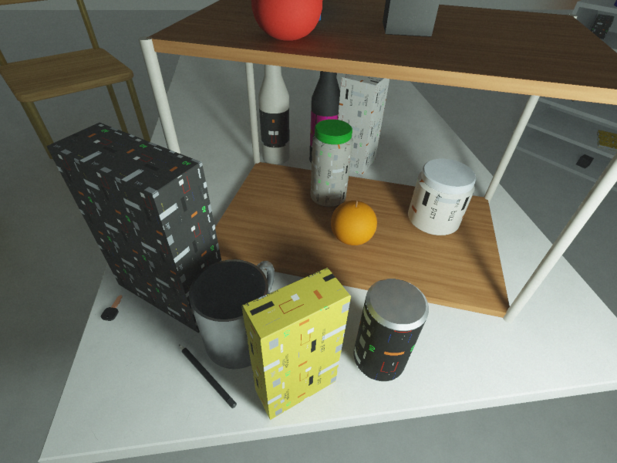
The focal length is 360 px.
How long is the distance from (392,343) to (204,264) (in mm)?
233

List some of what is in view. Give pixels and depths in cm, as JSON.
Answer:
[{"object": "box", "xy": [296, 339], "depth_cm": 32.0}, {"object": "jar", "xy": [441, 196], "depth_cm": 55.9}, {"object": "bottle", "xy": [274, 116], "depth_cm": 70.9}, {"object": "can", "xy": [389, 328], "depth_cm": 36.2}]

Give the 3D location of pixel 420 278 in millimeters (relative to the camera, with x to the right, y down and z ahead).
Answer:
(169, 70, 547)

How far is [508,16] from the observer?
0.471 meters

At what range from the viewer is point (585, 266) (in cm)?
142.6

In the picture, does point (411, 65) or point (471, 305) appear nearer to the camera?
point (411, 65)

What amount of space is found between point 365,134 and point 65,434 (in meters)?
0.630

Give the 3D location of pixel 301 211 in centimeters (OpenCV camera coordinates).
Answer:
(-1.2, -3.7, 65.3)

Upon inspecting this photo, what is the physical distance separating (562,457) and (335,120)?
1.033m

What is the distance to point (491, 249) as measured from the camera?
59.5 centimetres

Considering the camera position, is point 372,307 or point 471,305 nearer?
point 372,307

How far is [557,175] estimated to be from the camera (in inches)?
74.42

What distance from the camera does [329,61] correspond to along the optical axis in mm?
337

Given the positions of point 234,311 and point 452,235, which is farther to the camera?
point 452,235

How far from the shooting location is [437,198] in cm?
56.3

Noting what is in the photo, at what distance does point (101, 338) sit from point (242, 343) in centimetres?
20.5

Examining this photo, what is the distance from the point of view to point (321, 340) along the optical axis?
13.74 inches

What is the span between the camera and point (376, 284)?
39.6 centimetres
